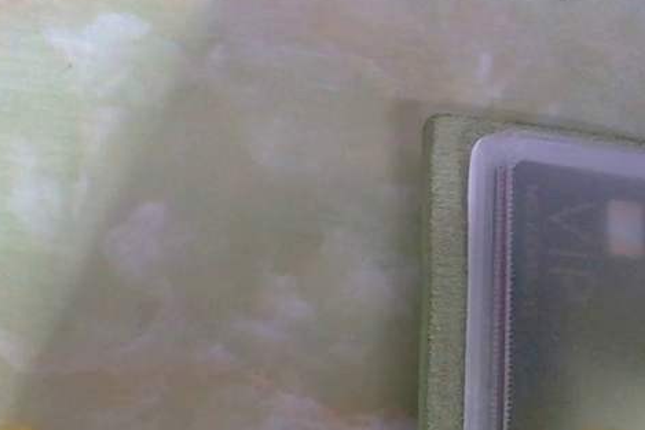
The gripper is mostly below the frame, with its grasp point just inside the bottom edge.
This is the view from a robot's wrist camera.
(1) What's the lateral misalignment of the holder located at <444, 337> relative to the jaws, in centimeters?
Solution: Around 2.7 cm right.
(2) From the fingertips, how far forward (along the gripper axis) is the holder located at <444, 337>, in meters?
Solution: About 0.014 m, forward only.
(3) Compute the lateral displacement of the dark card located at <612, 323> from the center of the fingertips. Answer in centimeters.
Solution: Looks like 6.3 cm right.
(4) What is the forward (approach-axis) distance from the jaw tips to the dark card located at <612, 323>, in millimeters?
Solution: 20 mm ahead.
